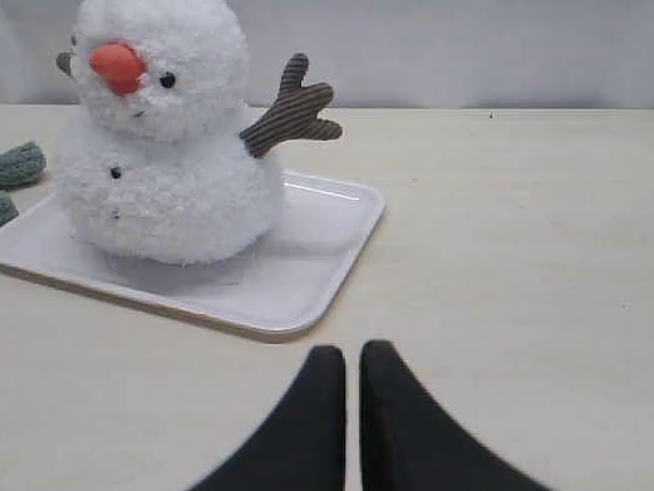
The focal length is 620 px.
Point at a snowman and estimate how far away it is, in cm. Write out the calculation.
Location: (168, 177)
Edge pixels: (87, 241), (240, 27)
Apparent size = sqrt((240 - 87)^2 + (241 - 27)^2) = 263 px
Real size: about 16.8 cm
Distance from the camera = focal length * real size / apparent size = 620 * 16.8 / 263 = 39.6 cm
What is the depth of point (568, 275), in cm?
44.1
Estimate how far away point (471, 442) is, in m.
0.079
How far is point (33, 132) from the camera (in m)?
0.641
